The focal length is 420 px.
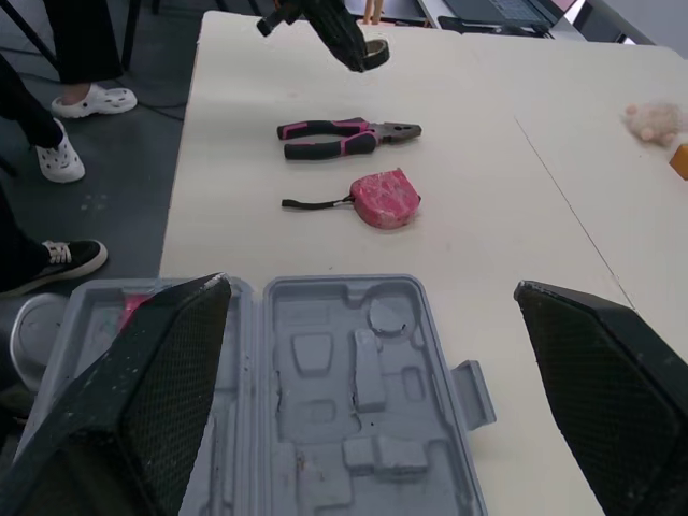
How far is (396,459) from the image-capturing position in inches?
9.62

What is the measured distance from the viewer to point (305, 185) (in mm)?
399

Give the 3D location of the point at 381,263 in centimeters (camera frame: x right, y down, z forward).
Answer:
(3.0, 0.3, 34.8)

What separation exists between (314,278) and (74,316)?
16.0cm

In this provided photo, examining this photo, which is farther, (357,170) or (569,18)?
(569,18)

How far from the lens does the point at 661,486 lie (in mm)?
59

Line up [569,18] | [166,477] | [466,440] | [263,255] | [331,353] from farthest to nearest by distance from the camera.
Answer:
[569,18]
[263,255]
[331,353]
[466,440]
[166,477]

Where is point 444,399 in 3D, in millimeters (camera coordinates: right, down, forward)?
(63, 88, 265)

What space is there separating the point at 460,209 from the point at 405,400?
201 millimetres

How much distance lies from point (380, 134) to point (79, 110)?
4.738 feet

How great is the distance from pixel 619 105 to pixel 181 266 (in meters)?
0.596

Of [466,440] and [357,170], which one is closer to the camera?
[466,440]

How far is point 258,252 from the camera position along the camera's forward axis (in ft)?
1.125

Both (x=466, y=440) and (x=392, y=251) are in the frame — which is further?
(x=392, y=251)

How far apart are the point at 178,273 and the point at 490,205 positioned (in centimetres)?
28.8

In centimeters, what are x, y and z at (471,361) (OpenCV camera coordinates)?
(8.0, 6.4, 26.4)

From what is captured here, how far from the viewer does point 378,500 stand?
0.238 m

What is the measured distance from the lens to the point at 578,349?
77mm

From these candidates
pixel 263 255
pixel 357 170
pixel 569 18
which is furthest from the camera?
pixel 569 18

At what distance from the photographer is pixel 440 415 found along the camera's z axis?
265mm

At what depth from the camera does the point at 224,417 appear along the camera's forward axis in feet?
0.806

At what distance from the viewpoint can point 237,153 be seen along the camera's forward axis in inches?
16.44

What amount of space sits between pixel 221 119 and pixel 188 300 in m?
0.417
